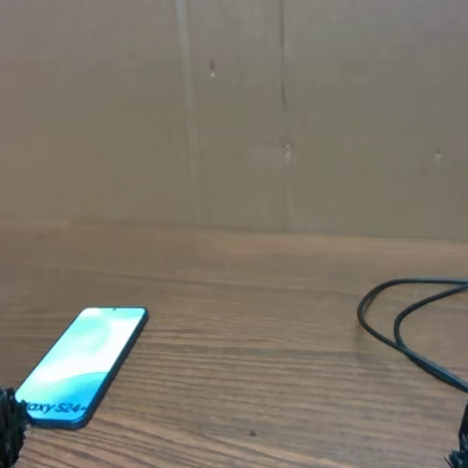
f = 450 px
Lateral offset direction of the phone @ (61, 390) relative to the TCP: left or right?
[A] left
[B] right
A
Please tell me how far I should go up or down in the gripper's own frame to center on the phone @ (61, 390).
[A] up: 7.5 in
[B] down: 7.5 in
B
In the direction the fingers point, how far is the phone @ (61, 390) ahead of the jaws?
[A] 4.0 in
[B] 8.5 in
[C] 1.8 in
B
